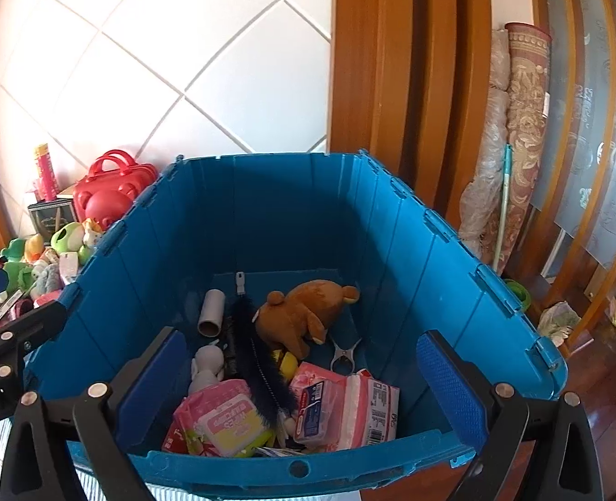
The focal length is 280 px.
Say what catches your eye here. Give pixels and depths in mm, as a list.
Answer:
- brown plush bear [304,313]: 457 mm
- cardboard tube [212,313]: 515 mm
- black feather duster [260,361]: 419 mm
- big blue crate [413,251]: 355 mm
- rolled rug [523,132]: 691 mm

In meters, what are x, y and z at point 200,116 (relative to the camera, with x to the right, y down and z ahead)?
(-0.322, -0.408, 0.740)

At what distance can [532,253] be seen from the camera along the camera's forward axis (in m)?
0.940

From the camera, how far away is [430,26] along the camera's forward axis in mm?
528

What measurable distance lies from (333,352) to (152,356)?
44.6 cm

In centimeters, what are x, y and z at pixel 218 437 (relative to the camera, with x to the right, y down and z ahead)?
(-10.4, 22.3, 27.0)

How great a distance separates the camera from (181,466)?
12.7 centimetres

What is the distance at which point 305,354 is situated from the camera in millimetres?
446

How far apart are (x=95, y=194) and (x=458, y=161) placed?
110.3 cm

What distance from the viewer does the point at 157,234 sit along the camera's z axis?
37.1cm

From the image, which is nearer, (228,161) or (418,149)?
(228,161)

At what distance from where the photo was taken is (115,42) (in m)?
0.539

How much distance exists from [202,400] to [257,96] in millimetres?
778

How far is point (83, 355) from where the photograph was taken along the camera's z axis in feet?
0.565

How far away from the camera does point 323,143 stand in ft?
2.761

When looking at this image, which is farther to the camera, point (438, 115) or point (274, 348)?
point (438, 115)

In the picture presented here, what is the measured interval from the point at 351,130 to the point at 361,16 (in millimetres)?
337

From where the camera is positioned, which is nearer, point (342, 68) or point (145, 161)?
point (342, 68)
